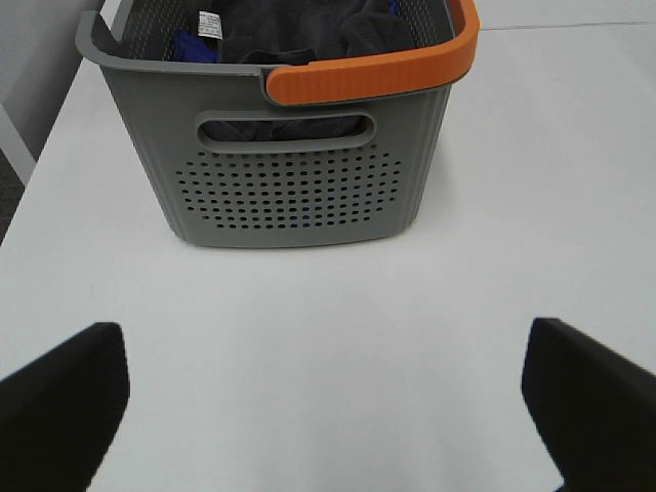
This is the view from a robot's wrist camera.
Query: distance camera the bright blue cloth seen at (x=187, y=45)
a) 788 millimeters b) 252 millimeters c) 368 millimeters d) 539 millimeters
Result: d
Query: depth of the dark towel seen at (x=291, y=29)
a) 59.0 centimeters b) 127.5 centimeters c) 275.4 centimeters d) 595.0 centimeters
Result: a
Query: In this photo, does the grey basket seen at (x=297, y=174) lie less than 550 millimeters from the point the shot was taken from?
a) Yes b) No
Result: a
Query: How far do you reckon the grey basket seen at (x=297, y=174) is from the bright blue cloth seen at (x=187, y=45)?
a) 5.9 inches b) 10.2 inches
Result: b
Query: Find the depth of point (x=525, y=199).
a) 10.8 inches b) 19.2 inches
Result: b
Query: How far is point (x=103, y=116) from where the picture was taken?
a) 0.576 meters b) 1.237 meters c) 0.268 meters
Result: a
